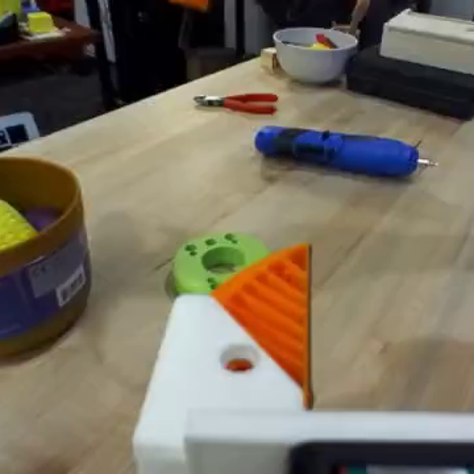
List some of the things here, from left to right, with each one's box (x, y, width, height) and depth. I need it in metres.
purple toy vegetable: [24, 207, 37, 25]; 0.373 m
green ring: [172, 232, 98, 63]; 0.410 m
red pliers: [195, 93, 83, 22]; 0.769 m
blue electric screwdriver: [255, 126, 182, 50]; 0.578 m
white bowl: [273, 28, 85, 56]; 0.823 m

